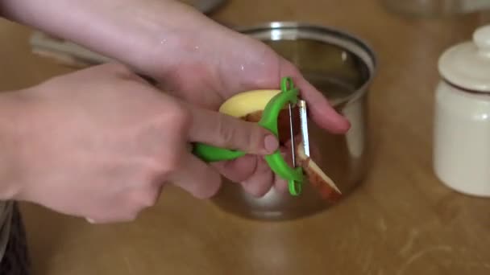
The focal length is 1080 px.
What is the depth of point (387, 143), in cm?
99.8
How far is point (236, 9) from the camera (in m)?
1.26
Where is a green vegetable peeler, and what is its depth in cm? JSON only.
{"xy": [272, 127], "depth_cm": 79.7}
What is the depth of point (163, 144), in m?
0.73
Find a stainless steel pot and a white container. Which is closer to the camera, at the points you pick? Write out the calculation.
Stainless steel pot: pixel (342, 91), depth ~ 99.2 cm
White container: pixel (464, 116), depth ~ 88.7 cm
Compare the depths: 88.7 < 99.2
Answer: white container
